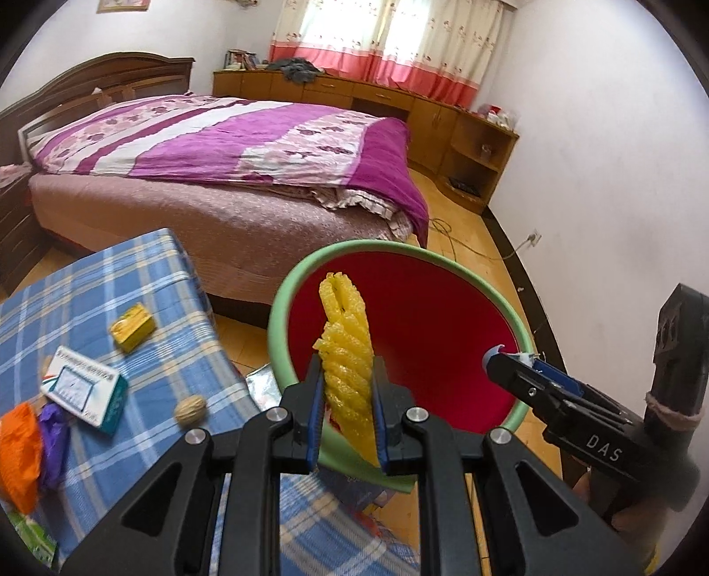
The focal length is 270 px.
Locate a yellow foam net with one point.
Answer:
(344, 337)

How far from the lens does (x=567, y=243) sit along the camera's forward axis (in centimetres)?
103.4

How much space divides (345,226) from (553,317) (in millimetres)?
1140

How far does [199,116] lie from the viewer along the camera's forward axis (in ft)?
3.556

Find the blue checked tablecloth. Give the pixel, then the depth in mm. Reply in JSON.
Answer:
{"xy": [133, 275], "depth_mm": 234}

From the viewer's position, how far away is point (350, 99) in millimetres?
2254

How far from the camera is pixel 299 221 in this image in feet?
1.876

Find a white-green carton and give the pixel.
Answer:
[84, 390]

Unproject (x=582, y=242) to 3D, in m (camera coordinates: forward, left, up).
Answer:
(0.927, -1.092, 0.242)

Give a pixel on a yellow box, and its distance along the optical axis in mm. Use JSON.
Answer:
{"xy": [133, 328], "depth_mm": 176}

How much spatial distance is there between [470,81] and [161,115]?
2.964 metres

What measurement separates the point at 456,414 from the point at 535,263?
1.381 m

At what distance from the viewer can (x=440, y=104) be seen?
203.9 cm

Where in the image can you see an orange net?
[18, 457]

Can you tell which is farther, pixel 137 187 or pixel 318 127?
pixel 318 127

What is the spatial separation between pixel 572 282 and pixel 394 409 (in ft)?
4.446

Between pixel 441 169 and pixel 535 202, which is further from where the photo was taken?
pixel 441 169

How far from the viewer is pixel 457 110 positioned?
195.9cm

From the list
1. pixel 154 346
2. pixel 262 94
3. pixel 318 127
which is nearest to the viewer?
pixel 154 346

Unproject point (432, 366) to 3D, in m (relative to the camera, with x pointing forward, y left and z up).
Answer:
(0.369, -0.116, -0.104)

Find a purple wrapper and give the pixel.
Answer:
(53,439)

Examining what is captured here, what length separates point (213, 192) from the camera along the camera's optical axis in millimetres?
583

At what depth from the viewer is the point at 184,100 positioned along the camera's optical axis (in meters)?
1.420
